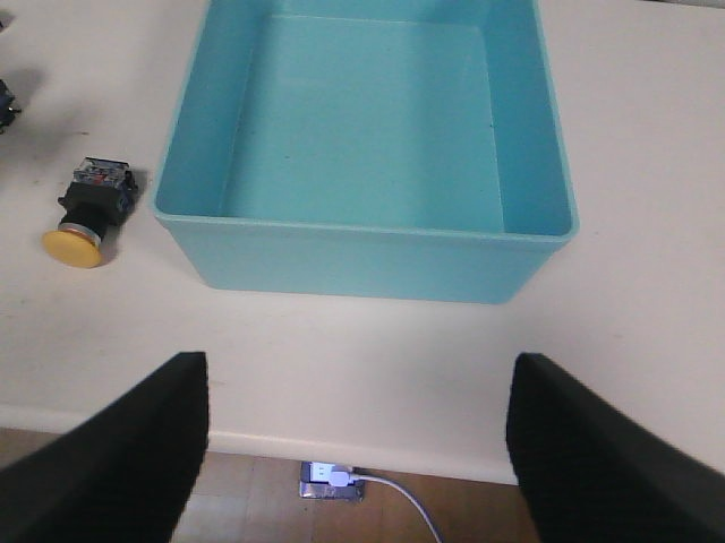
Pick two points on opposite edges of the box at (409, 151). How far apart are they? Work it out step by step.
Real size ≈ 23.8 cm
Endpoints: (167, 151), (563, 151)
Size in pixels = 563 − 167 = 396 px
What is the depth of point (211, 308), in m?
0.391
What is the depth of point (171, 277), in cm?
40.1
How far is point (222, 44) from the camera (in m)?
0.424
